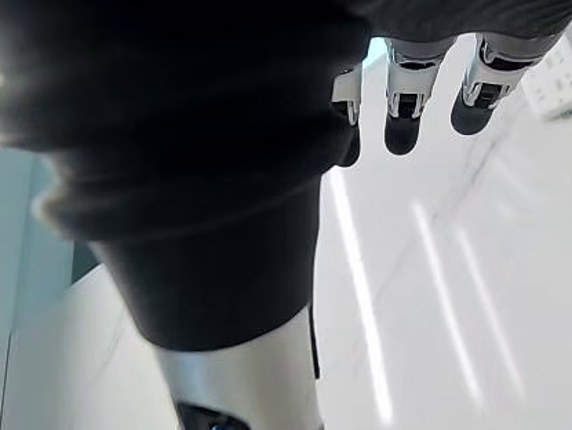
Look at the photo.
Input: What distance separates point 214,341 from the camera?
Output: About 6.2 cm
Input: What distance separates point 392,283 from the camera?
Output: About 65.1 cm
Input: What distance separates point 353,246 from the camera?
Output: About 71.0 cm
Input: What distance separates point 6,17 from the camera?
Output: About 4.9 cm
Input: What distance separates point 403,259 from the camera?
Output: About 64.7 cm
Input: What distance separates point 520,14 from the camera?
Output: About 8.9 cm
